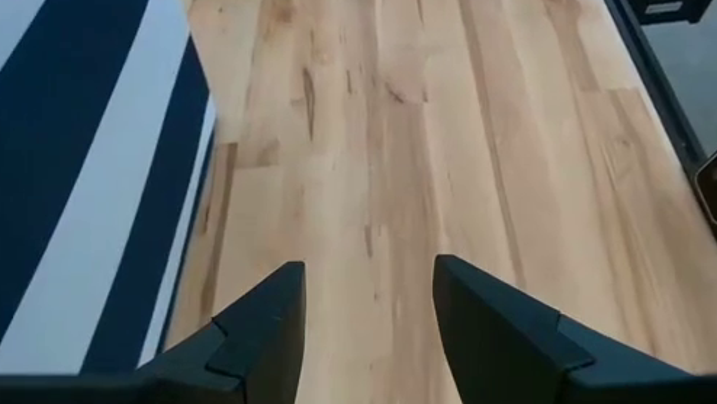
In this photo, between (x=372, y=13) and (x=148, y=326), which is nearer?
(x=148, y=326)

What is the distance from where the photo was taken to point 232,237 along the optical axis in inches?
15.07

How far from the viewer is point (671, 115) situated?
0.402 meters

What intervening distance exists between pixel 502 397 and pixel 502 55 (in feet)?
1.429

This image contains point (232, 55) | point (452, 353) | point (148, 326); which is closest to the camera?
point (452, 353)

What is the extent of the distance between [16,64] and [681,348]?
0.395m

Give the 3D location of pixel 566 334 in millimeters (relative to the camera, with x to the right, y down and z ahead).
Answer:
(30, 19, 70)

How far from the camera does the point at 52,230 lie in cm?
21.2

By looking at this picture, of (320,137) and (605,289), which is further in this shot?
(320,137)

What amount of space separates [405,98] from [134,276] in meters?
0.281

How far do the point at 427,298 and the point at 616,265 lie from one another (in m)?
0.134

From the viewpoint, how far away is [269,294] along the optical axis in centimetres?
8.3

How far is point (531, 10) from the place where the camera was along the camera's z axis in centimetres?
48.9

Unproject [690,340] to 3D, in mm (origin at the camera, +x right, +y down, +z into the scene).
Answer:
(210, 88, 309)

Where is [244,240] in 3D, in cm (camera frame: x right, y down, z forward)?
(-9.4, 3.1, 38.0)

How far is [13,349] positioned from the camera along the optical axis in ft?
0.627

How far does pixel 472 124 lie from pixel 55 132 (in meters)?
0.320

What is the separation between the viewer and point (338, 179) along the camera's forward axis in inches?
15.82

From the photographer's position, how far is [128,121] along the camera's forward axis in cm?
27.8

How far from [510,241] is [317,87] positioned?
0.234 metres

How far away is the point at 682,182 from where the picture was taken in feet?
1.208

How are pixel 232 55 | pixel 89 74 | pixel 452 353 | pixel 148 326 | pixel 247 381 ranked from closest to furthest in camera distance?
pixel 247 381, pixel 452 353, pixel 89 74, pixel 148 326, pixel 232 55
